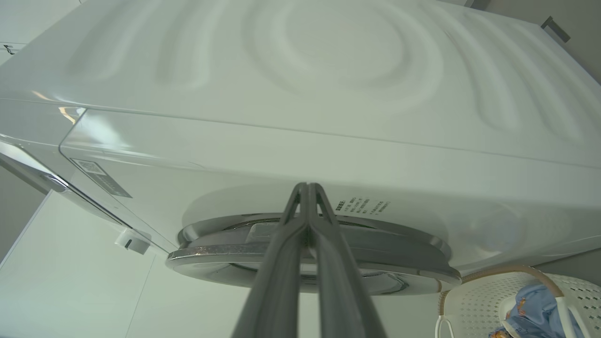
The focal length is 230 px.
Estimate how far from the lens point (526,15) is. 52.2 cm
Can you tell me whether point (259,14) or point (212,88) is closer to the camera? point (212,88)
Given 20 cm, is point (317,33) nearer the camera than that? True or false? false
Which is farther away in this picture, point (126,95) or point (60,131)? point (126,95)
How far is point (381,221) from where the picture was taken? 26.7 cm
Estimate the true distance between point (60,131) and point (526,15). 89.8 cm
